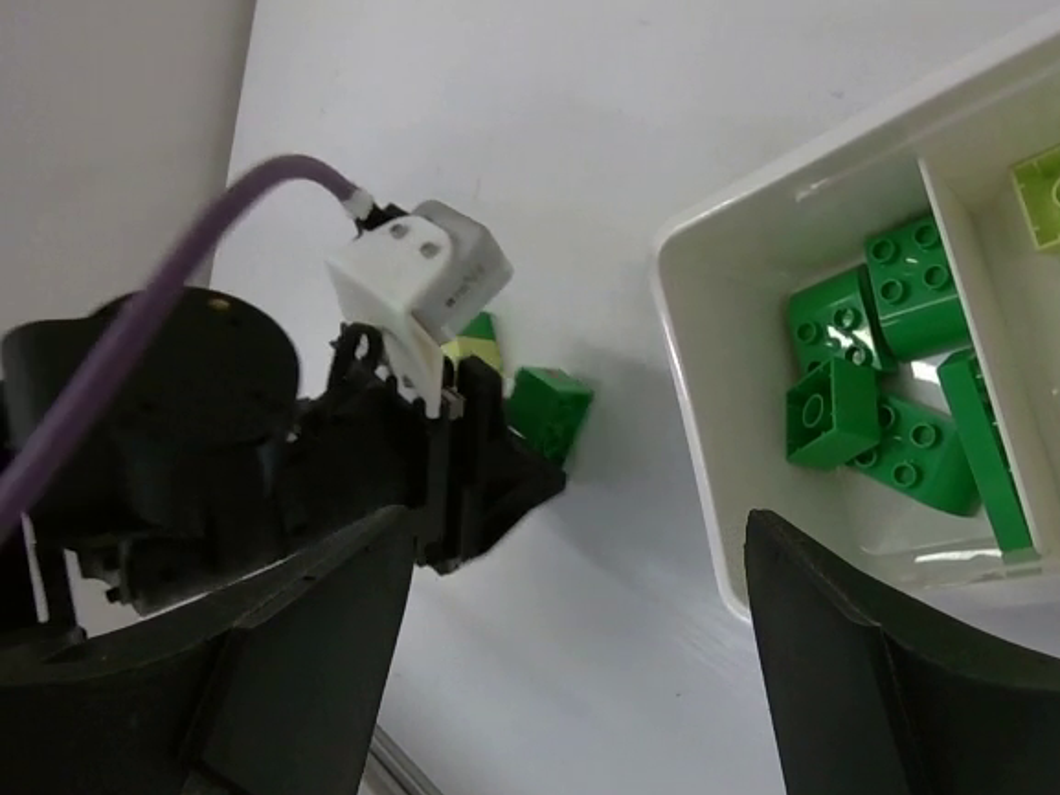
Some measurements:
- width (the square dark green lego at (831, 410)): 3.7 centimetres
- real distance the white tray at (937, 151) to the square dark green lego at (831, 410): 9.3 centimetres
